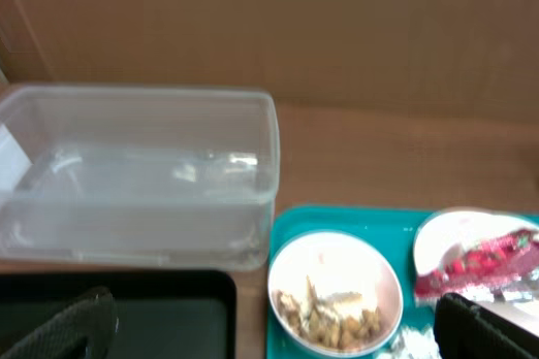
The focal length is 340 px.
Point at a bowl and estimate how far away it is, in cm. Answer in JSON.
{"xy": [327, 256], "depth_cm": 34.9}
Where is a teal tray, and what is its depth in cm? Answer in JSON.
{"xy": [384, 226], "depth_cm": 41.7}
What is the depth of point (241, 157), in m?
0.482
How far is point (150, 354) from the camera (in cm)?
29.0
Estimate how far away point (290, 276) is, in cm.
33.6
